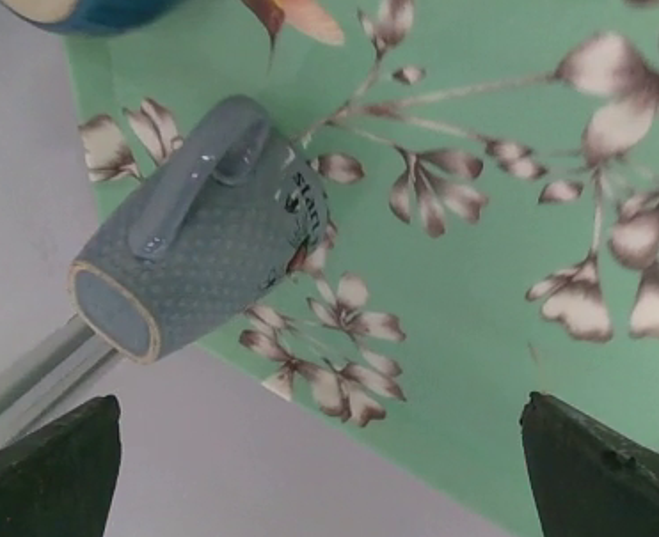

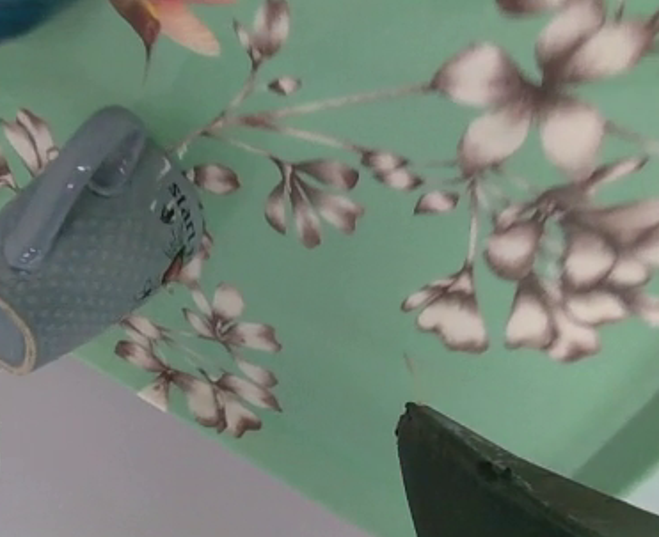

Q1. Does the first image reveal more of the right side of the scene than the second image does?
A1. no

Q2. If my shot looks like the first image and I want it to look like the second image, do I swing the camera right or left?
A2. right

